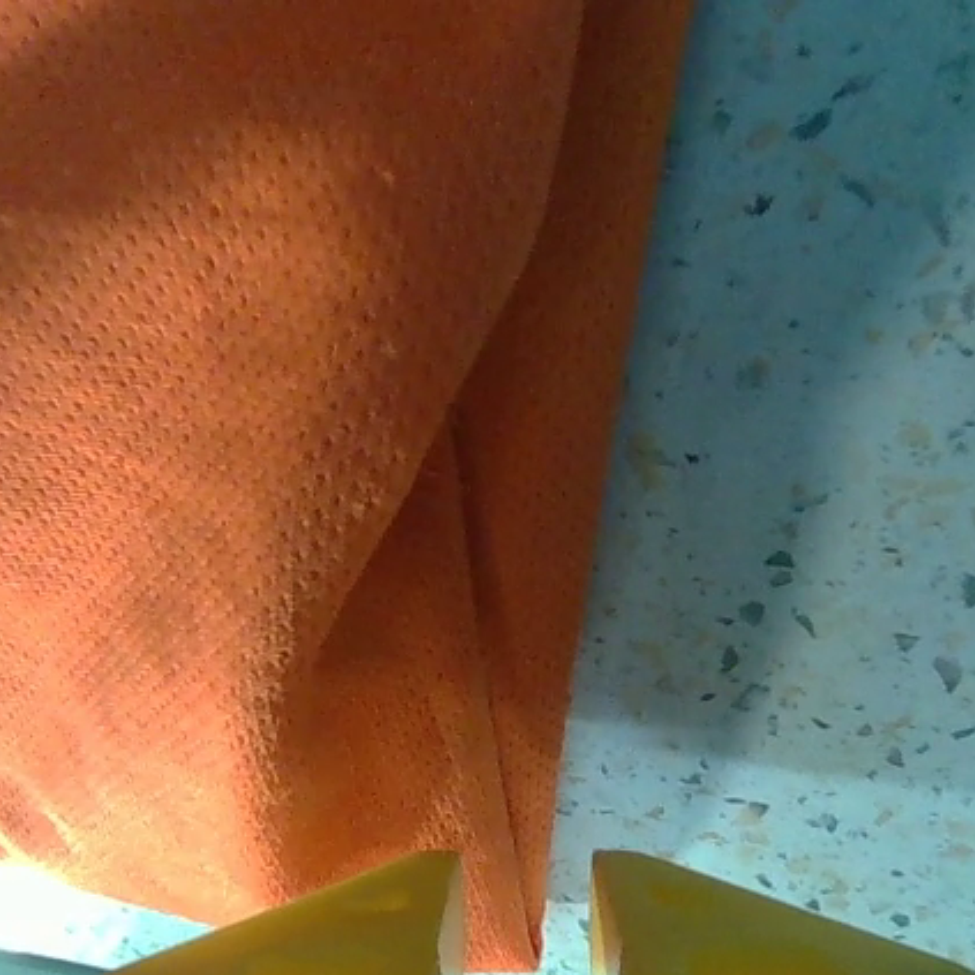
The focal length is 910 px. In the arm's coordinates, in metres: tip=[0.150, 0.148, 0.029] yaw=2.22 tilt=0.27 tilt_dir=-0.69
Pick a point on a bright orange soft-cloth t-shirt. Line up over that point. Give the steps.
Bright orange soft-cloth t-shirt: pixel (203, 321)
Where the gripper would land: (560, 790)
Gap right in the image ~ -0.033 m
Gap up in the image ~ 0.055 m
Image right, in the arm's axes = (cos(yaw), sin(yaw)) = (cos(2.22), sin(2.22)) = (-0.605, 0.797)
Image up, in the arm's axes = (-sin(yaw), cos(yaw)) = (-0.797, -0.605)
Move = gap right * image right + gap up * image up = -0.033 * (-0.605, 0.797) + 0.055 * (-0.797, -0.605) = (-0.024, -0.060) m
Target = tip + move = (0.150, 0.148) + (-0.024, -0.060) = (0.126, 0.088) m
Distance to move = sqrt((-0.024)**2 + (-0.060)**2) = 0.065 m
Lined up before the move (within 0.02 m)? 0.065 >= 0.02, so no
